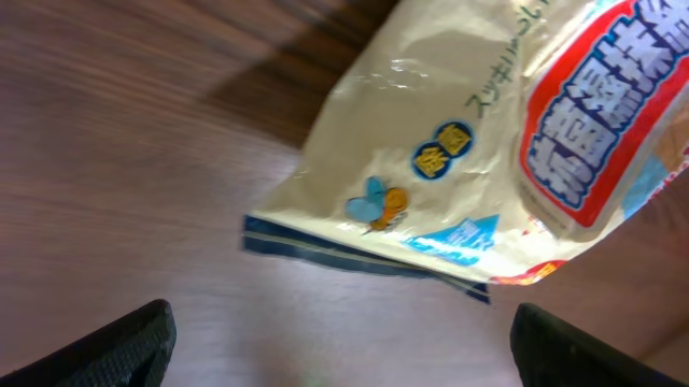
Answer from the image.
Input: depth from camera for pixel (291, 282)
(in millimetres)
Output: 179 millimetres
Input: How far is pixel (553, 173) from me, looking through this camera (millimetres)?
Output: 117 millimetres
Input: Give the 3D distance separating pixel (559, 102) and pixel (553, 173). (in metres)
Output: 0.025 metres
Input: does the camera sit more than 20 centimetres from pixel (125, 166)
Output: No
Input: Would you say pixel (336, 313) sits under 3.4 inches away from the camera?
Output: No
